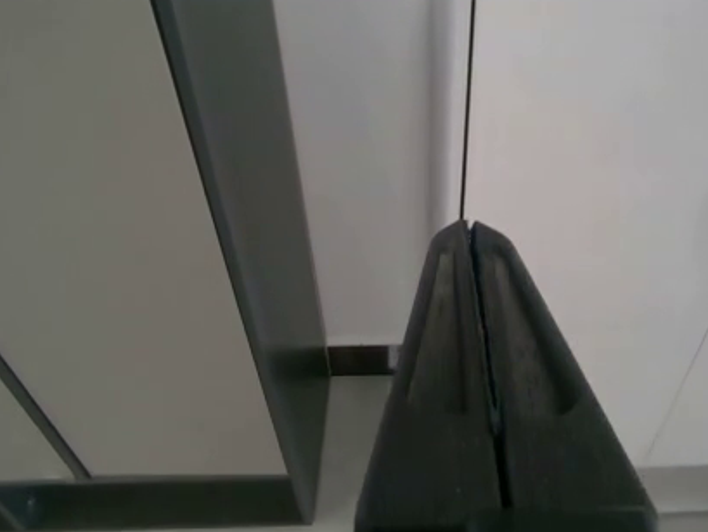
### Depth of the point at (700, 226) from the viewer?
11.3 inches or so.

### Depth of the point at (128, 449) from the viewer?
18.0 inches or so.

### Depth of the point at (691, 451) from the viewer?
17.7 inches or so.

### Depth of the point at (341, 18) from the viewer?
15.9 inches or so.

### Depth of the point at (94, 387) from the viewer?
15.9 inches or so.

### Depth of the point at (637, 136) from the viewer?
10.0 inches or so.

